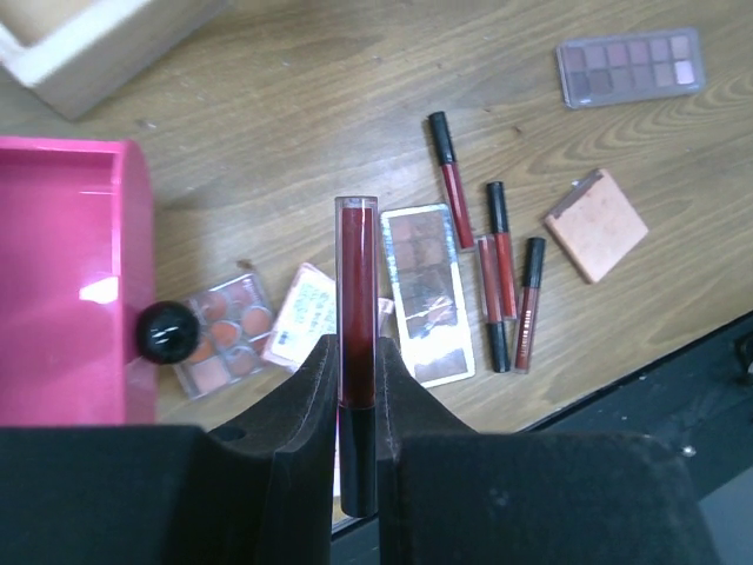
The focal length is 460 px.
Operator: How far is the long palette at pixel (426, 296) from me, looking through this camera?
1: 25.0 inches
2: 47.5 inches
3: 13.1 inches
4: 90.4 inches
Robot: 3: 13.1 inches
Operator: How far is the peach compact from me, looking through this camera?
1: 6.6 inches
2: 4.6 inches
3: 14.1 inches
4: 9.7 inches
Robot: 3: 14.1 inches
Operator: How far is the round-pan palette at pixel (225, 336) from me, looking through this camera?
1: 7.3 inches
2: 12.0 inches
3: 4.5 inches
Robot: 2: 12.0 inches
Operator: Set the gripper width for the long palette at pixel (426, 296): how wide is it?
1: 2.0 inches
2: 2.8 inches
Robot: 1: 2.0 inches
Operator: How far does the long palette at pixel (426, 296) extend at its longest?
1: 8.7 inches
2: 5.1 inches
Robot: 2: 5.1 inches
